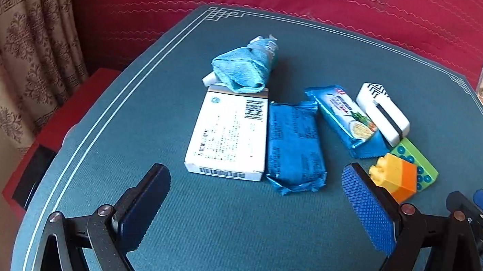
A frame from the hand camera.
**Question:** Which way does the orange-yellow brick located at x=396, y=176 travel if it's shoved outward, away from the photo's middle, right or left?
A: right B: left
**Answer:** A: right

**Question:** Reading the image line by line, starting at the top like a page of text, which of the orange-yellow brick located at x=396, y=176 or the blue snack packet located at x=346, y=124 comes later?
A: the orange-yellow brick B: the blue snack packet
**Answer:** A: the orange-yellow brick

